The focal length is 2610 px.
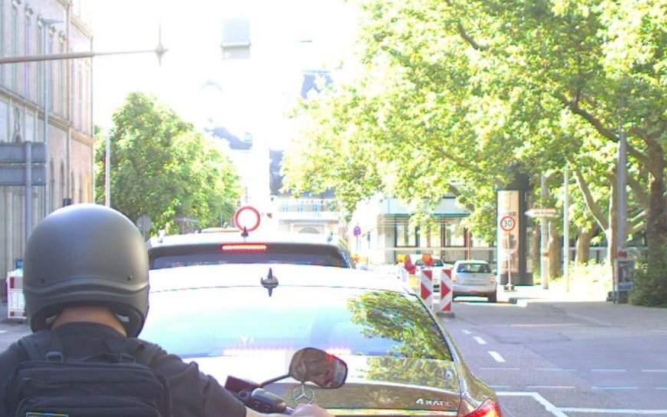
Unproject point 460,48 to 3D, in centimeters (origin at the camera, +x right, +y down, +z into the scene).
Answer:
(378, -474, 7797)

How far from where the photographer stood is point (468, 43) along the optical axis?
77382mm

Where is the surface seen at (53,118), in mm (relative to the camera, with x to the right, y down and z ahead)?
(-8506, -2723, 79572)

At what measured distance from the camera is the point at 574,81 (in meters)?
79.9

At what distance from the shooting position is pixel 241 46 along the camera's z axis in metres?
52.0

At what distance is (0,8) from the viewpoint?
6770 cm

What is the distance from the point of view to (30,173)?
64827 millimetres

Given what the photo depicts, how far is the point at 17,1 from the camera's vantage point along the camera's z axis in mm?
70738

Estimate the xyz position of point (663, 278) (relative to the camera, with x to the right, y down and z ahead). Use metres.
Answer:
(9.03, 1.91, 71.31)

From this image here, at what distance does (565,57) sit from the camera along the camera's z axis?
7339cm

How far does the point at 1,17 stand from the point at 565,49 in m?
14.9

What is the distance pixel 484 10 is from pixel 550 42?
16.9ft

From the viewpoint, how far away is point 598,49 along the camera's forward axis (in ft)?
237

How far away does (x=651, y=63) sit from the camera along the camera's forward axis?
59.1 metres
